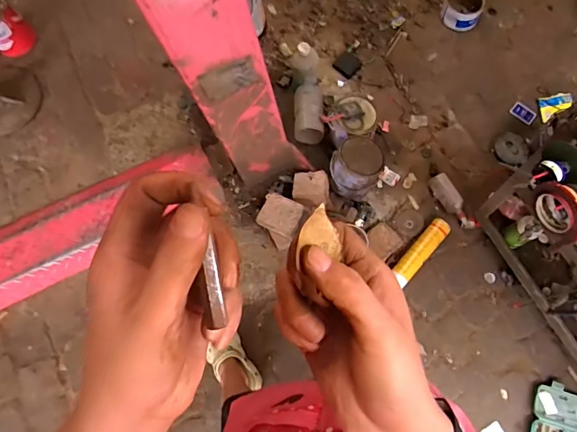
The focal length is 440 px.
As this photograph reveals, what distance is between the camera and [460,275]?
1399 millimetres

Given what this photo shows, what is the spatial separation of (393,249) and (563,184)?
0.68 m

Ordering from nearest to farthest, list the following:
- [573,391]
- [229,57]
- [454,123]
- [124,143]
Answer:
[229,57] → [573,391] → [454,123] → [124,143]

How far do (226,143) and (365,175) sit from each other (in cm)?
43.1

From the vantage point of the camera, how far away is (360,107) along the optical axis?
1411mm

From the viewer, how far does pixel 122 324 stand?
216 millimetres

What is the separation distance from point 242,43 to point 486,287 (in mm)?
1042

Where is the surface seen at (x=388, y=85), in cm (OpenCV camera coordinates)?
(37.2, -48.0, 157.4)

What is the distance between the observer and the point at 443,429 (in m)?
0.25

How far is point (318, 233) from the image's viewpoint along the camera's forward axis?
0.24m

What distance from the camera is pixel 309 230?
23.2 centimetres

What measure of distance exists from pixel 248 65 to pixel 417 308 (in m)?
0.91

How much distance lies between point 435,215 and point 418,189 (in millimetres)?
113

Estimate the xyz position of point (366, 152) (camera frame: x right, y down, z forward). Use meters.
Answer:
(0.253, -0.203, 1.373)

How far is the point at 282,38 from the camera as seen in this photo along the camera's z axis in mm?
1744

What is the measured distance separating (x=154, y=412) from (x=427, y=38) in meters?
1.73

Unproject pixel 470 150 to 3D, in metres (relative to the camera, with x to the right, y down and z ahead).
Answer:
(0.637, -0.228, 1.455)

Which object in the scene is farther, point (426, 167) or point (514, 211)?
point (426, 167)

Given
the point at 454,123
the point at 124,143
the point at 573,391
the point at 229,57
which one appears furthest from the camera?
the point at 124,143

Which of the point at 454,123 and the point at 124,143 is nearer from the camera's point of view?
the point at 454,123

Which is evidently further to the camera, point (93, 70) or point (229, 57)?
point (93, 70)

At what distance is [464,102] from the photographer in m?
1.52

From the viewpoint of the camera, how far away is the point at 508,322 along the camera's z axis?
129.7 centimetres
